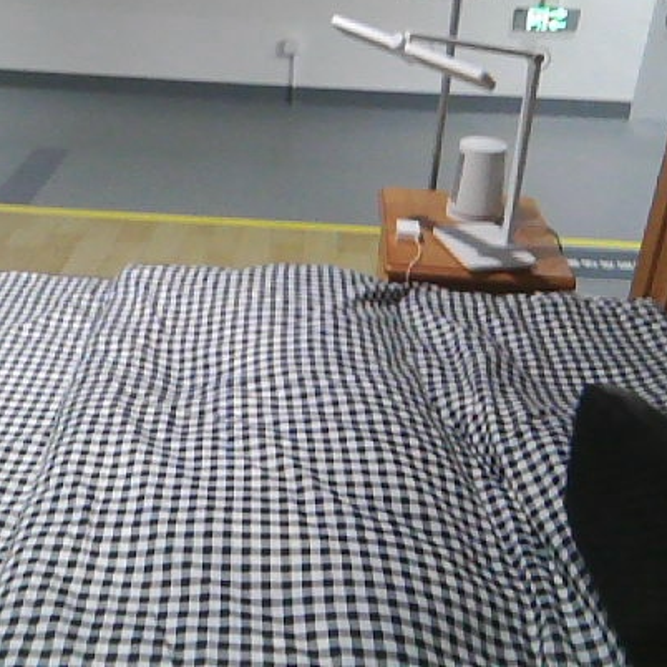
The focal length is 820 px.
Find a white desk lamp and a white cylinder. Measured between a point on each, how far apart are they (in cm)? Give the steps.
White desk lamp: pixel (480, 244), depth ≈ 182.0 cm
White cylinder: pixel (477, 201), depth ≈ 194.1 cm
Offset across the image ≈ 10.4 cm
Depth offset = 194.1 - 182.0 = 12.1 cm
Distance = sqrt(offset across the image^2 + depth offset^2) = sqrt(10.4^2 + 12.1^2) = 16.0 cm
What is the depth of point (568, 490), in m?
0.120
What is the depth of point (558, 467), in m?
0.997
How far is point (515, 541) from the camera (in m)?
0.977
